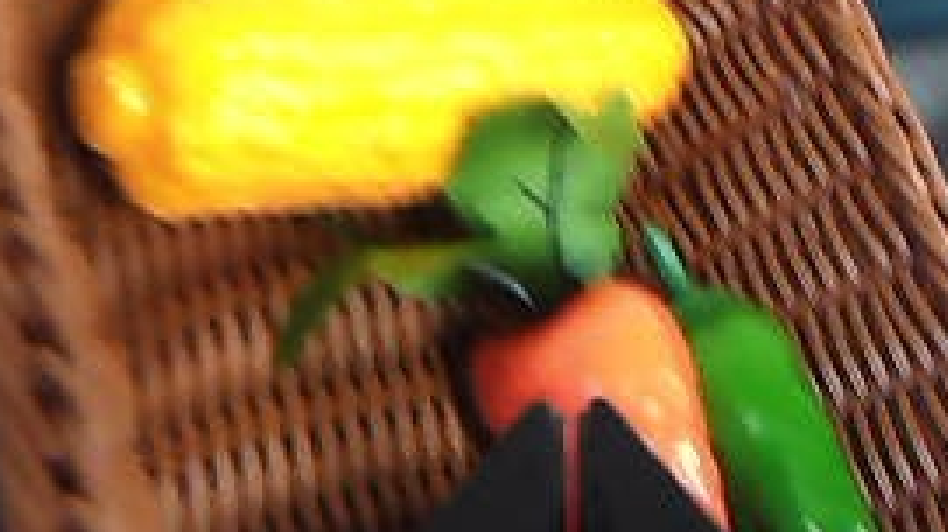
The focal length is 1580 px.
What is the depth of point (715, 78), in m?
0.362
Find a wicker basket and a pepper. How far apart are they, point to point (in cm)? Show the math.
Wicker basket: at (190, 488), depth ≈ 28.2 cm
Pepper: at (792, 488), depth ≈ 30.6 cm
Gap across the image ≈ 11.0 cm
Depth gap = 30.6 - 28.2 = 2.4 cm
Total distance = sqrt(gap across the image^2 + depth gap^2) = sqrt(11.0^2 + 2.4^2) = 11.3 cm
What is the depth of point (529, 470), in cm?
11.2
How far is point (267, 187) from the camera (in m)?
0.276
